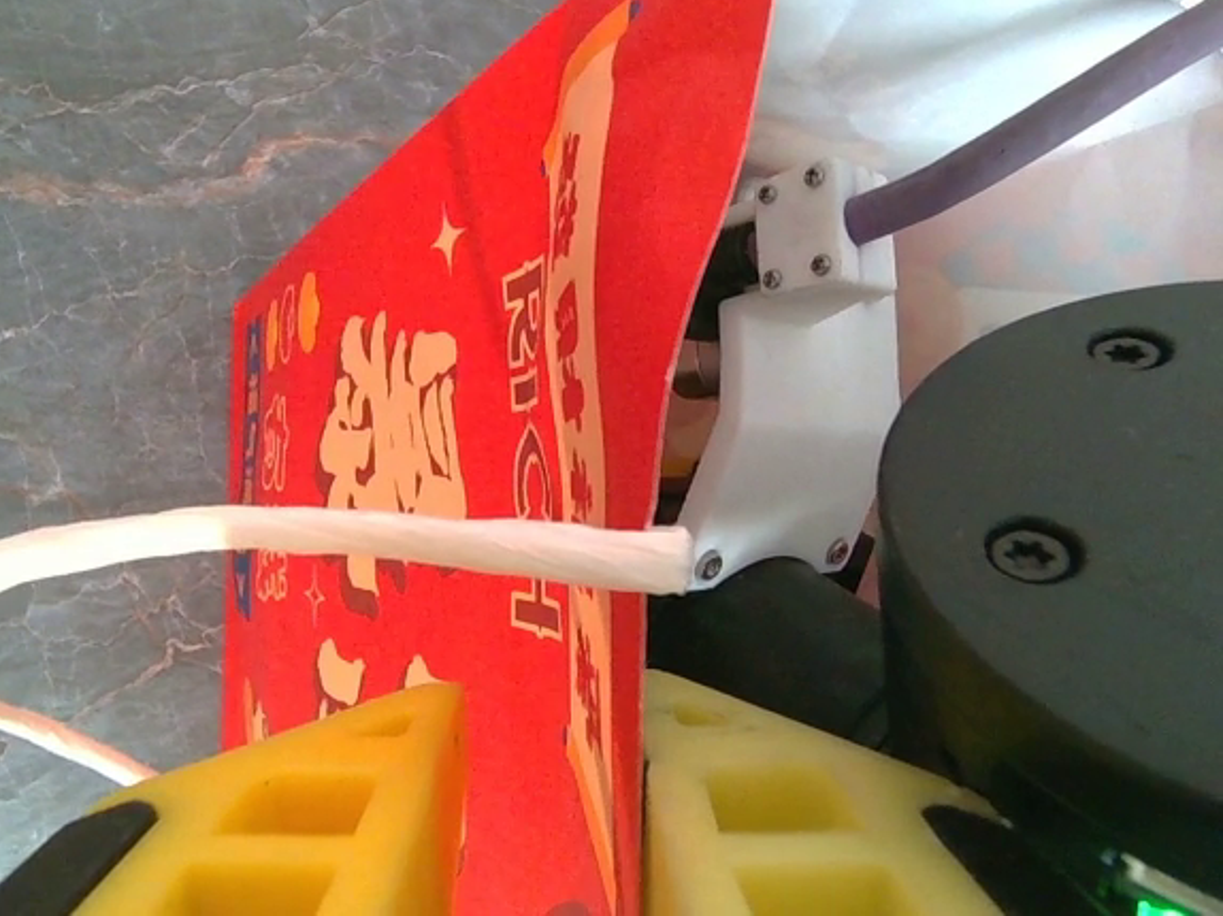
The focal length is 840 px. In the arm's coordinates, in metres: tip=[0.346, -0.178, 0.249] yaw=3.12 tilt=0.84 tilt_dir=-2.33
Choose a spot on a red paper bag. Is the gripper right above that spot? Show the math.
Red paper bag: pixel (459, 350)
Going straight down, the gripper lands at: (135, 588)
Gap right in the image ≈ 0.012 m
Gap up in the image ≈ 0.050 m
Image right, in the arm's axes = (cos(yaw), sin(yaw)) = (cos(3.12), sin(3.12)) = (-1.000, 0.022)
Image up, in the arm's axes = (-sin(yaw), cos(yaw)) = (-0.022, -1.000)
Move = gap right * image right + gap up * image up = 0.012 * (-1.000, 0.022) + 0.050 * (-0.022, -1.000) = (-0.013, -0.050) m
New position = tip + move = (0.346, -0.178) + (-0.013, -0.050) = (0.333, -0.228) m
Distance to move = sqrt((-0.013)^2 + (-0.050)^2) = 0.052 m
Lined up (within 0.02 m)? 0.052 >= 0.02, so no
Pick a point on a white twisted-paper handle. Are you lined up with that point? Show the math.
White twisted-paper handle: pixel (580, 554)
Going straight down, the gripper lands at: (135, 588)
Gap right in the image ≈ -0.008 m (measured in the arm's xy plane; from this camera angle, the point appears right of the landing spot)
Gap up in the image ≈ 0.019 m
Image right, in the arm's axes = (cos(yaw), sin(yaw)) = (cos(3.12), sin(3.12)) = (-1.000, 0.022)
Image up, in the arm's axes = (-sin(yaw), cos(yaw)) = (-0.022, -1.000)
Move = gap right * image right + gap up * image up = -0.008 * (-1.000, 0.022) + 0.019 * (-0.022, -1.000) = (0.008, -0.019) m
New position = tip + move = (0.346, -0.178) + (0.008, -0.019) = (0.354, -0.197) m
Distance to move = sqrt(0.008^2 + (-0.019)^2) = 0.021 m
Lined up (within 0.02 m)? 0.021 >= 0.02, so no
